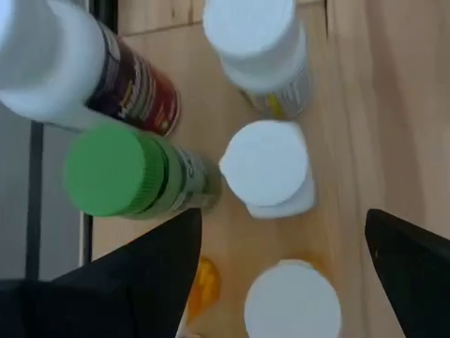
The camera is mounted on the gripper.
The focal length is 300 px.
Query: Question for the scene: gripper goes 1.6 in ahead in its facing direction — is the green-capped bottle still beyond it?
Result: no
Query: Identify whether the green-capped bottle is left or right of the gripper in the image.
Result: left
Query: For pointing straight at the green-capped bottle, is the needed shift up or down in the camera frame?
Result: up
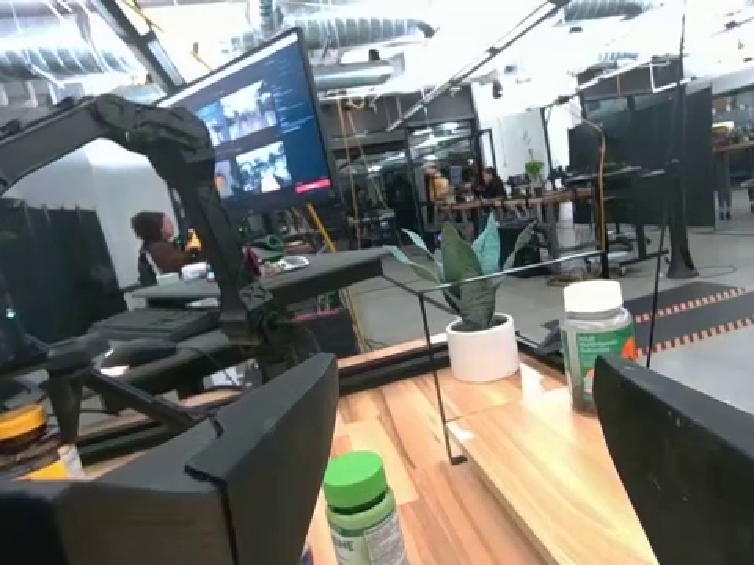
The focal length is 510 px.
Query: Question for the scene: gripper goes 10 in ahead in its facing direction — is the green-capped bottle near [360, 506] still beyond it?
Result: no
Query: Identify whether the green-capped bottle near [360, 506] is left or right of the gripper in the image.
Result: left
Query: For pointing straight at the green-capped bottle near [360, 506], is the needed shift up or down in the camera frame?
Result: down
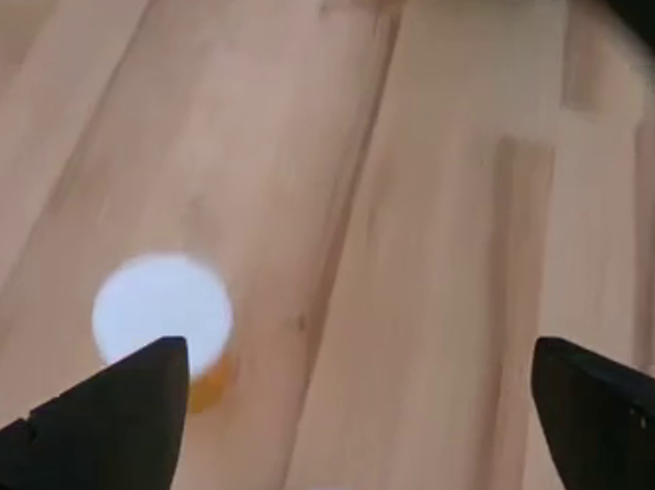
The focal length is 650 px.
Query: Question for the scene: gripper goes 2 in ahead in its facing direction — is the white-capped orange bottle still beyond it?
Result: yes
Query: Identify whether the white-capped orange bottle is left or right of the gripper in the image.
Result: left
